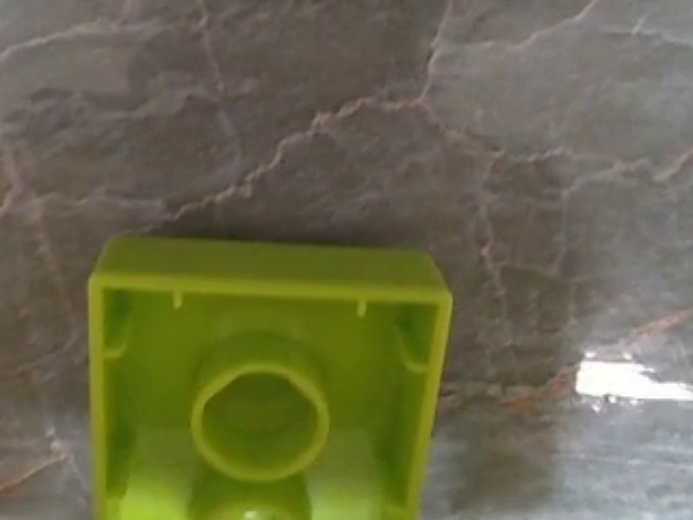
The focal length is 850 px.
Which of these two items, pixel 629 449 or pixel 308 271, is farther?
pixel 629 449

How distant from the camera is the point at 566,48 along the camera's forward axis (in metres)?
0.08

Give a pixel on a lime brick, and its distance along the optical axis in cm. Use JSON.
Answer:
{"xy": [267, 378], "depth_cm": 8.4}

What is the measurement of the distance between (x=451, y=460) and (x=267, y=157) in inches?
1.65

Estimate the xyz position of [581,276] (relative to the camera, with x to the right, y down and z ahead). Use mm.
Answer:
(24, 2, 92)

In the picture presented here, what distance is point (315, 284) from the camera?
0.244ft

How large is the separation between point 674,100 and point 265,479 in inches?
2.14

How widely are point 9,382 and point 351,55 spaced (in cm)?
5.1

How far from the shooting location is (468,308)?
0.09 m

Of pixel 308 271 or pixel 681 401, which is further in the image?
pixel 681 401

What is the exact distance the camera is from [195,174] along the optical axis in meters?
0.08

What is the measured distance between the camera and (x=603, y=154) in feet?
0.28

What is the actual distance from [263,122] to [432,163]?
1.7 centimetres

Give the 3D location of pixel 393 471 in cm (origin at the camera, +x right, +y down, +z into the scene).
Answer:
(0.5, 2.1, 8.8)

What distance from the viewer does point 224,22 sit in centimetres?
7.8

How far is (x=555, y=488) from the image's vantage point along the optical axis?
10.3 centimetres

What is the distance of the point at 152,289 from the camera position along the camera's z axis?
0.07m

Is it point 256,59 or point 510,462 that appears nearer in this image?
point 256,59
